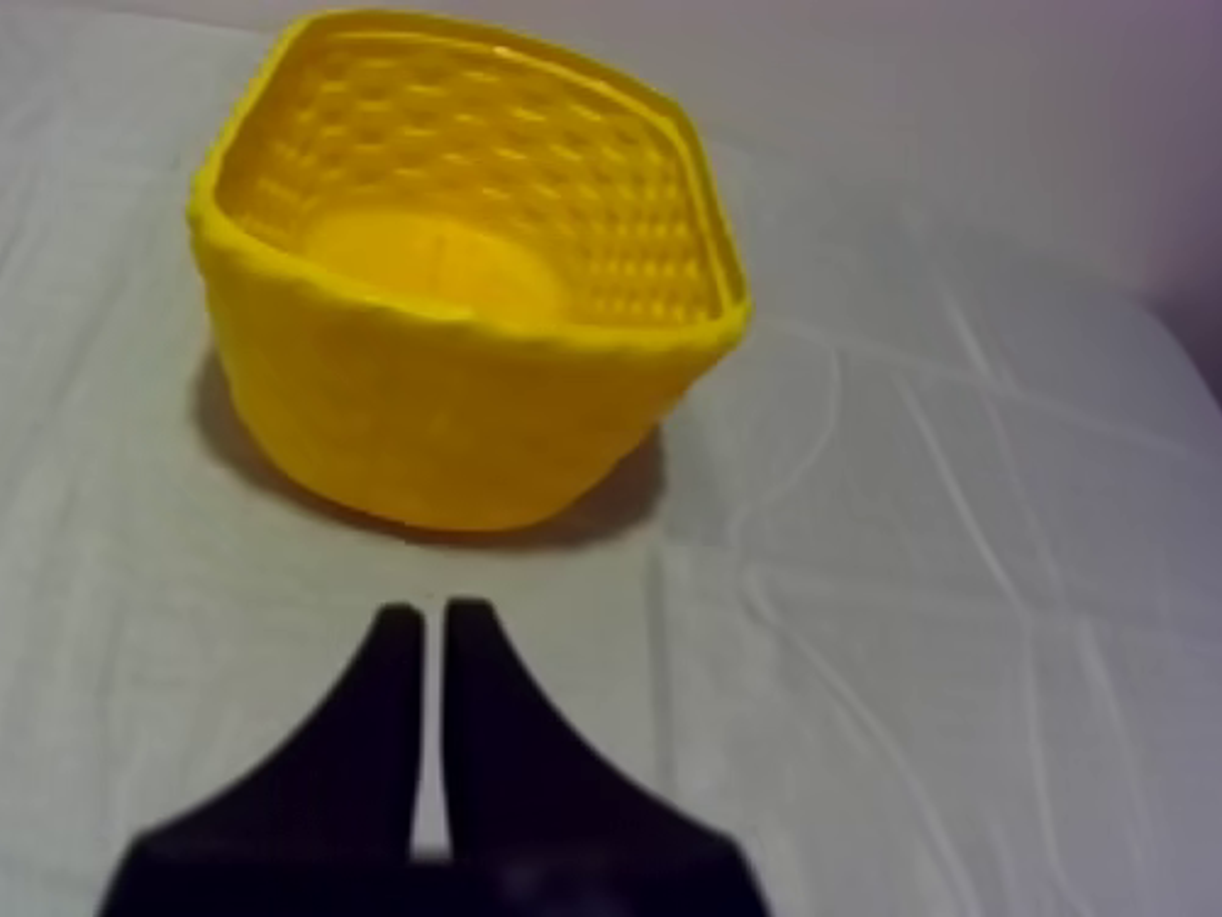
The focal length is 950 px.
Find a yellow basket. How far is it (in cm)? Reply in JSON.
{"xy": [464, 247], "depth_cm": 44.4}
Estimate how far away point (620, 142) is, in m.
0.411
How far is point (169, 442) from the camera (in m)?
0.331
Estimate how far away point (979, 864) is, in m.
0.285
